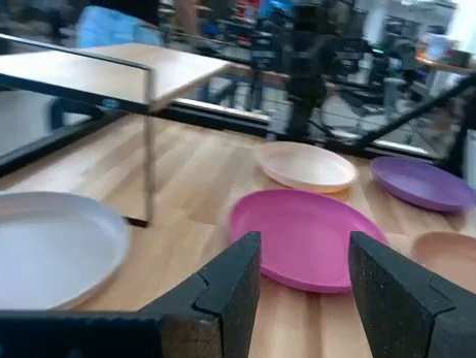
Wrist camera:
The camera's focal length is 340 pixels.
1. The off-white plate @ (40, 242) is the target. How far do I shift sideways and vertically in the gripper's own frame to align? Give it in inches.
9.9 inches to the left, 4.3 inches down
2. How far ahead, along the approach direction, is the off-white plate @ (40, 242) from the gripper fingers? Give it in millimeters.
196 millimeters
